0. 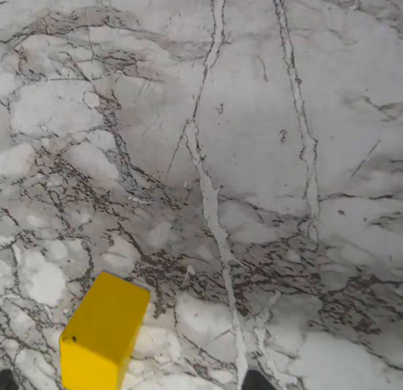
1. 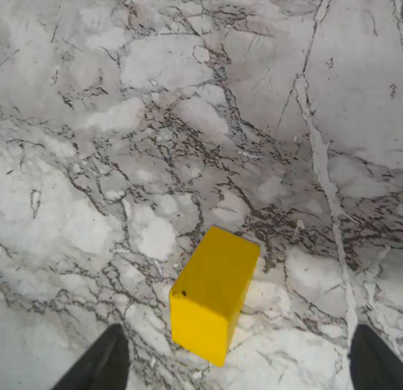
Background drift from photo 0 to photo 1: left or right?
Right.
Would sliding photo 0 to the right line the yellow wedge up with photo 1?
Yes.
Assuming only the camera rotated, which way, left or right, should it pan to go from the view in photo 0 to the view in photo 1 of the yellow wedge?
Left.
